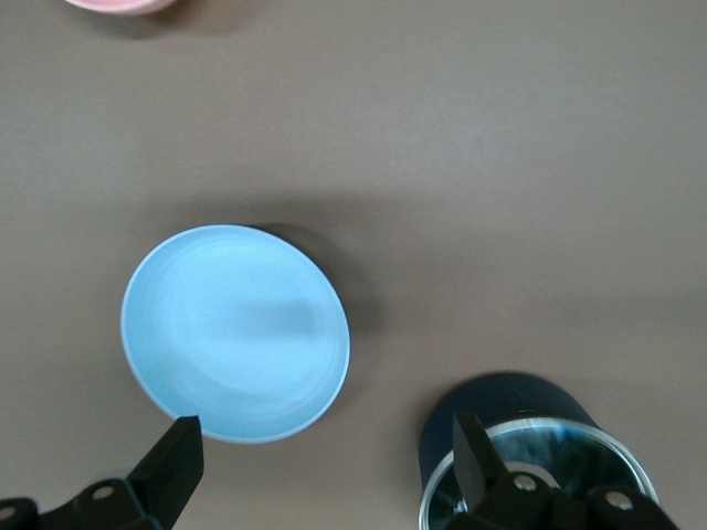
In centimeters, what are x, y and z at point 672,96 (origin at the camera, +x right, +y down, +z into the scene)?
(23.9, -12.9, 32.0)

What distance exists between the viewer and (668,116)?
32.3 centimetres

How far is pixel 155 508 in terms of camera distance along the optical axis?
114 mm

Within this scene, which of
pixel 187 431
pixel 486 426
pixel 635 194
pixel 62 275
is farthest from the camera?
pixel 62 275

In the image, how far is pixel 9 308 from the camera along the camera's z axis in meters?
0.398

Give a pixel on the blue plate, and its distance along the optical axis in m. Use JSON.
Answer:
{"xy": [234, 334], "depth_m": 0.385}

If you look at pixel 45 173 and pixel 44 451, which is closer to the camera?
pixel 45 173

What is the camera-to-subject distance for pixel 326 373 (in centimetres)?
37.8

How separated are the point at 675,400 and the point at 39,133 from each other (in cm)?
59.7

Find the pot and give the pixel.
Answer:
(531, 464)

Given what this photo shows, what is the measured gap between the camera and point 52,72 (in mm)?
349

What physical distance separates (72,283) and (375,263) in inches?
10.95

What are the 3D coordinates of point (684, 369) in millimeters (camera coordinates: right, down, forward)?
(282, 88, 364)

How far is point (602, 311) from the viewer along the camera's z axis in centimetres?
35.9

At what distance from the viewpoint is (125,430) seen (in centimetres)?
41.8

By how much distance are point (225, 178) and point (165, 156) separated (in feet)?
0.180

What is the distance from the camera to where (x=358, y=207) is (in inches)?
14.01

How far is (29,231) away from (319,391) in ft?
0.978

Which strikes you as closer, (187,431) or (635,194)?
(187,431)
